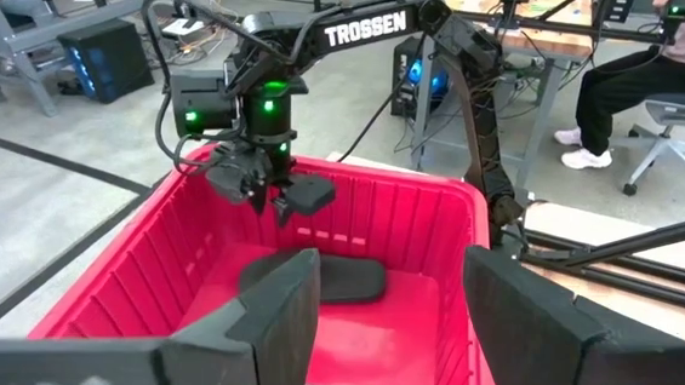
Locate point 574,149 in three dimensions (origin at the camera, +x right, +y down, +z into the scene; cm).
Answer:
(148.5, -27.6, 244.3)

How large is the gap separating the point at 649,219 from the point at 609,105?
0.647m

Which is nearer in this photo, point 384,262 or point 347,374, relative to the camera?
point 347,374

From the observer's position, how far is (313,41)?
1.404 feet

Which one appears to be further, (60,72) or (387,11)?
(60,72)

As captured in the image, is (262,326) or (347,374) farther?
(347,374)

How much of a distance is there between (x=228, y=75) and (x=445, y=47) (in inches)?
9.80

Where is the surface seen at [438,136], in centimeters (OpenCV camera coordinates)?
(55.8, -32.7, 226.3)

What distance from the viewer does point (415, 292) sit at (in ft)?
2.130

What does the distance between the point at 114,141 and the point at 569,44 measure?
263.8 cm

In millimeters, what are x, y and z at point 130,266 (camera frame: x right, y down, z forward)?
(-253, 89, 475)

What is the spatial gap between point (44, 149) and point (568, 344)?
10.369 ft

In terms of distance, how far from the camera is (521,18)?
65.40 inches

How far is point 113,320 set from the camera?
45.7 centimetres

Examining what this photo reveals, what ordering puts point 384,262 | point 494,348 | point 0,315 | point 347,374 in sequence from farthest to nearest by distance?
point 0,315, point 384,262, point 347,374, point 494,348

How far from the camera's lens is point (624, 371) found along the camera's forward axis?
0.048 metres

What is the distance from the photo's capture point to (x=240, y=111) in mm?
462

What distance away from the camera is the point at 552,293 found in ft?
0.240

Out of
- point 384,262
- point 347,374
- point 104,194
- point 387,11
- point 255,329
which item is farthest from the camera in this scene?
point 104,194

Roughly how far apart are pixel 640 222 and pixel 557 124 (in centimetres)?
95.2

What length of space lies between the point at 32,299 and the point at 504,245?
6.243 feet

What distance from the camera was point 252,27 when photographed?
0.415 m

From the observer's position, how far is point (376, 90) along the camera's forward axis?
119.12 inches
